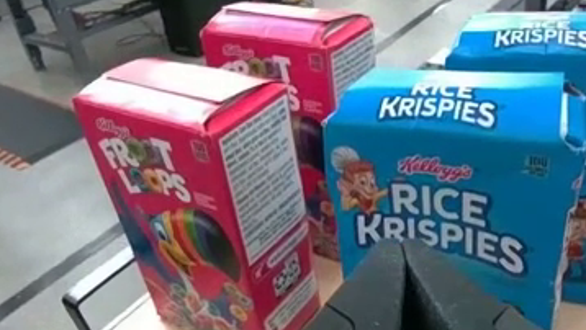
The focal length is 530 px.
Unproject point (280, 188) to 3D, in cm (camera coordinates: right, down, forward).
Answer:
(-0.4, 0.9, 20.1)

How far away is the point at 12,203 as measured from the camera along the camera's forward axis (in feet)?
7.346

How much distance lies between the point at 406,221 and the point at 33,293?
72.47 inches

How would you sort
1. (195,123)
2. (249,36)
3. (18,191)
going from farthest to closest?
(18,191), (249,36), (195,123)

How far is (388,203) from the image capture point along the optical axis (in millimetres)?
174

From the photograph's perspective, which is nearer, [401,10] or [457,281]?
[457,281]

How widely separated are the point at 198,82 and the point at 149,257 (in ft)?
0.303

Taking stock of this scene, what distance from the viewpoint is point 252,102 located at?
18.3cm

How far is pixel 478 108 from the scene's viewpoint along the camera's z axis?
0.502ft

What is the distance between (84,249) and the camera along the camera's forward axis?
191.6cm

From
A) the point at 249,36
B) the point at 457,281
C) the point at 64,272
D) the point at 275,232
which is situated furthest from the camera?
the point at 64,272

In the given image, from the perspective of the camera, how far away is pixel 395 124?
0.159 metres

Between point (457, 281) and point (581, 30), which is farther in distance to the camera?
point (581, 30)

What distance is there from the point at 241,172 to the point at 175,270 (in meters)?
0.075

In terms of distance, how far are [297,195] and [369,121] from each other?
0.192 ft

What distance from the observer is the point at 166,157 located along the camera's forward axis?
0.190 m

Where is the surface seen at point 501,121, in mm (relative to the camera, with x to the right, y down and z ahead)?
(60, -12, 147)

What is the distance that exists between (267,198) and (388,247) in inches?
4.03

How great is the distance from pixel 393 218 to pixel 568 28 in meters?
0.102

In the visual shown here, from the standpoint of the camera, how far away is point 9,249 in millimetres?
1978

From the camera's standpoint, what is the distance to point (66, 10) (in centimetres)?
321.9

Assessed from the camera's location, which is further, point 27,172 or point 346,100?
point 27,172

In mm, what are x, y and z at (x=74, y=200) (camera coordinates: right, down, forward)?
(-847, 140, 2192)
